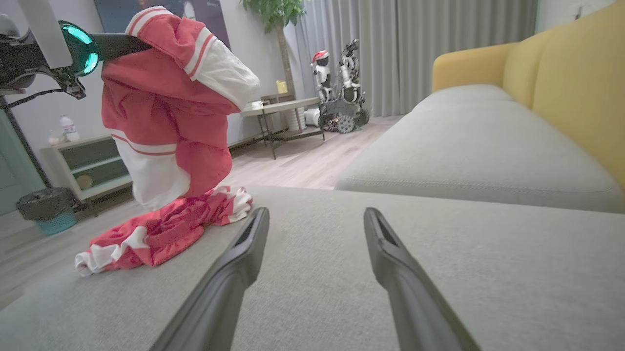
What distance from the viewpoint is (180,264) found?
301mm

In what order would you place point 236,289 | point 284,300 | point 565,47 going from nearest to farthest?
point 236,289 < point 284,300 < point 565,47

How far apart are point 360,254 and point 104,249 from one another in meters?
0.341

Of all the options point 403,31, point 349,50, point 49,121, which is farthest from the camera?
point 403,31

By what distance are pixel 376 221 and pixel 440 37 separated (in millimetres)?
3717

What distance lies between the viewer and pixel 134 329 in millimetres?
223

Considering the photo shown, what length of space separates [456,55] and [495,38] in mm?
927

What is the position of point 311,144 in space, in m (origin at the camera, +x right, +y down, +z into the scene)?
(-0.016, -0.540, 2.566)

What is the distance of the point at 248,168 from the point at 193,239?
1833mm

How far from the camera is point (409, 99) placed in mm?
3327

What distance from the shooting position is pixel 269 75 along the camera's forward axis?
3.301m

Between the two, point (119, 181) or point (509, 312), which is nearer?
point (509, 312)

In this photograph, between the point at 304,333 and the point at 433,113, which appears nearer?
the point at 304,333

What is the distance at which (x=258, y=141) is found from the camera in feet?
10.310

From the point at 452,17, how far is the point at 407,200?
3.495 metres

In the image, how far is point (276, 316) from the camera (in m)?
0.205

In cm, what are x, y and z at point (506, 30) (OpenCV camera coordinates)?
(214.1, -181.8, 254.1)

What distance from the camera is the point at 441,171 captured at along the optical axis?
0.515 m

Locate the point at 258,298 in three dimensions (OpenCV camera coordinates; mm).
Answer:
(-51, 97, 225)

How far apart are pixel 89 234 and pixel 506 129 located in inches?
78.72

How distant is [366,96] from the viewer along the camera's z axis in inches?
141.36

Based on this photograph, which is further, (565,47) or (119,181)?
(119,181)

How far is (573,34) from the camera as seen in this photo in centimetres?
73.2
